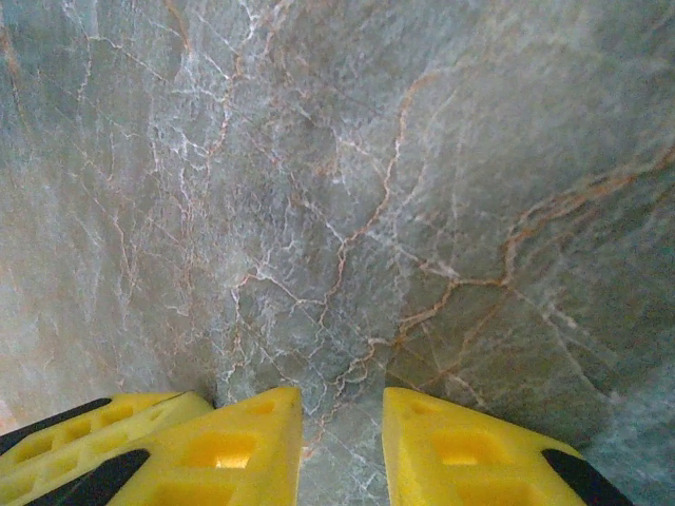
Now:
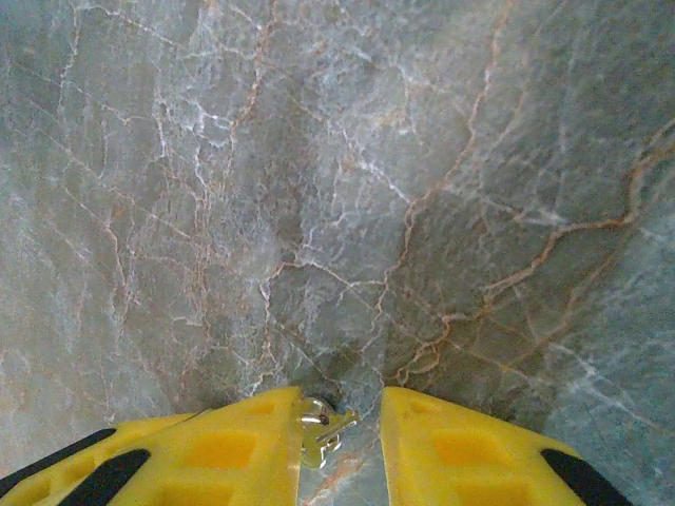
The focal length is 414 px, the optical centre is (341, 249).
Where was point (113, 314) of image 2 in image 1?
[121, 295]
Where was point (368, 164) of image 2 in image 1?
[310, 204]
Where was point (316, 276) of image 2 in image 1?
[273, 290]
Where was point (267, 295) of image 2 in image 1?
[237, 299]
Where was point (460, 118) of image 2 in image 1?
[378, 177]
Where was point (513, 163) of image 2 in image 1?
[418, 221]
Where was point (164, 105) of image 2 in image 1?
[156, 129]
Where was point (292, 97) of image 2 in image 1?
[252, 139]
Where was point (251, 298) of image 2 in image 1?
[225, 300]
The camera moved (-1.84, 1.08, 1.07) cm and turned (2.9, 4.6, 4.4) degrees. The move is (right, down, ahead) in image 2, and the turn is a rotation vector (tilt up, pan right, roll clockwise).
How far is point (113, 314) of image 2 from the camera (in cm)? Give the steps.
Match in image 1: (121, 295)
Lens distortion: small
Corrected for the turn = (121, 295) rotated by (-2.9, -4.6, -4.4) degrees = (80, 338)
Shift in x = 80 − 113 = -33 px
Pixels from centre = 80 − 341 = -261 px
Depth = (focal length × move right − pixels from centre × move ahead) / shift = (414 × (-1.84) − (-261) × 1.07) / (-33) = (-761.76 − (-279.27)) / (-33) = -482.49 / (-33) = 14.6 cm
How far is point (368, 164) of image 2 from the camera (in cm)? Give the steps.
Match in image 1: (310, 204)
Lens distortion: small
Corrected for the turn = (310, 204) rotated by (-2.9, -4.6, -4.4) degrees = (274, 229)
Shift in x = 274 − 368 = -94 px
Pixels from centre = 274 − 341 = -67 px
Depth = (focal length × move right − pixels from centre × move ahead) / shift = (414 × (-1.84) − (-67) × 1.07) / (-94) = (-761.76 − (-71.69)) / (-94) = -690.07 / (-94) = 7.3 cm
